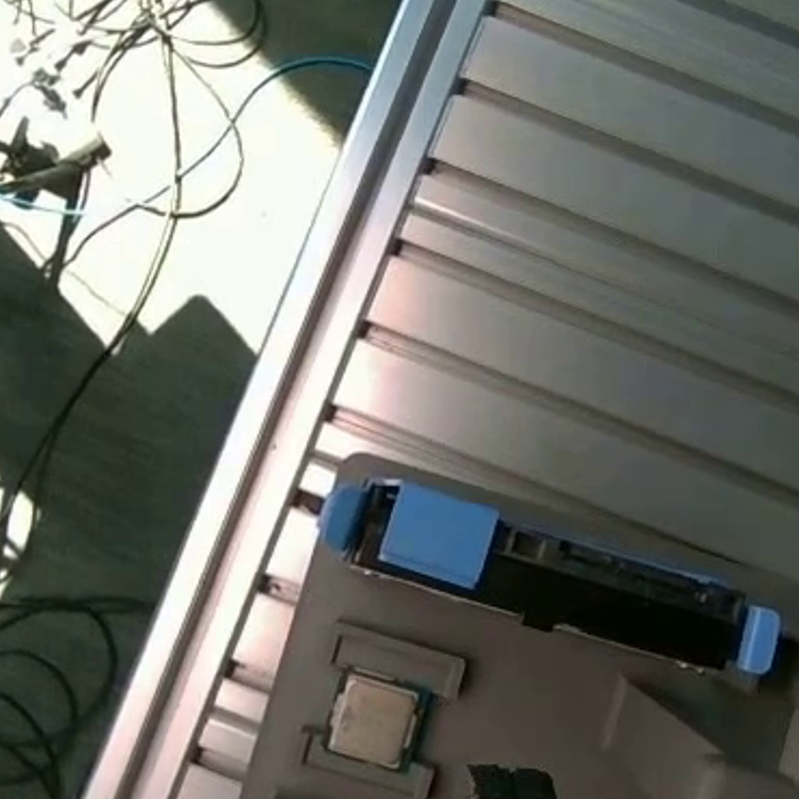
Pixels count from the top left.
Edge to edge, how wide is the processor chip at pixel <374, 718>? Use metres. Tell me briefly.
Something like 0.035 m.

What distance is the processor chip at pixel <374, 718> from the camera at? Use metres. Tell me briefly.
About 0.351 m.

